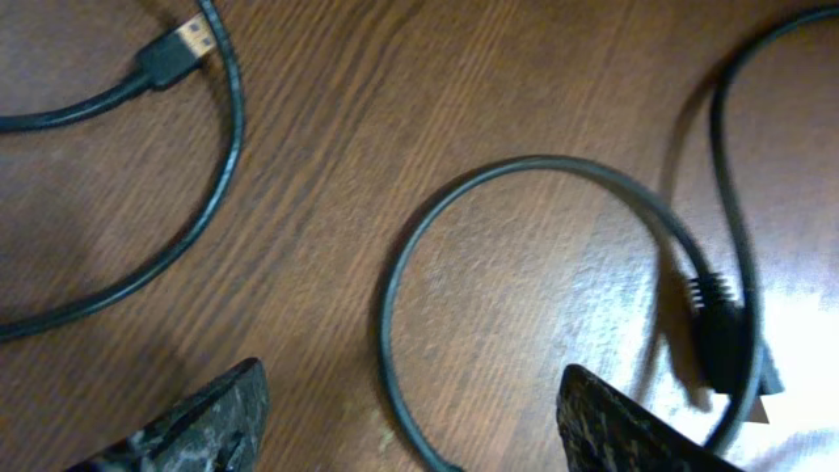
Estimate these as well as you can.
For a student exercise: find the displacement, in the gripper frame, from the fingertips to the gold-tipped plug @ (173, 47). I need it in metres. Digits only. Use signs: + is left and up and forward.
[0.093, 0.069, 0.104]

Is the black ribbed plug @ (715, 333) less than 0.2m from the gripper's fingertips? (Y/N)
Y

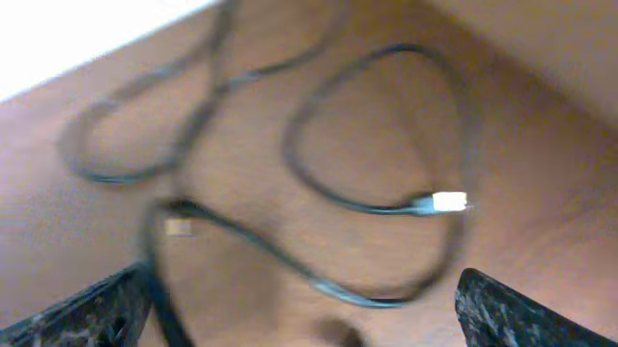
Is the plug @ (446, 203) less than 0.2m from the gripper's fingertips? (Y/N)
Y

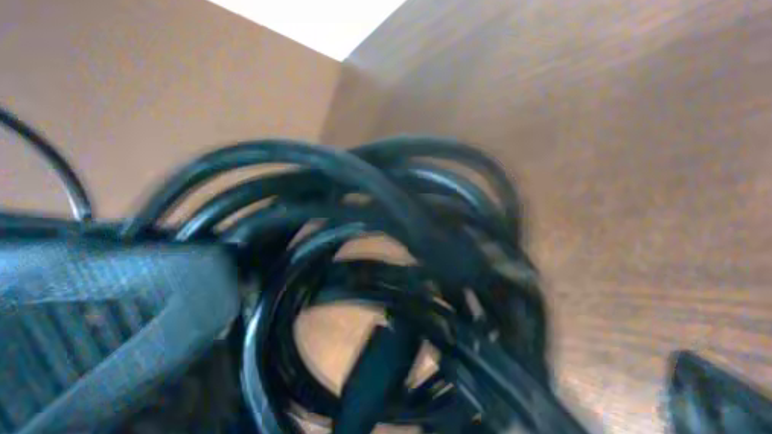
Is the coil @ (369, 279) less than 0.06m from the gripper's fingertips? (Y/N)
Y

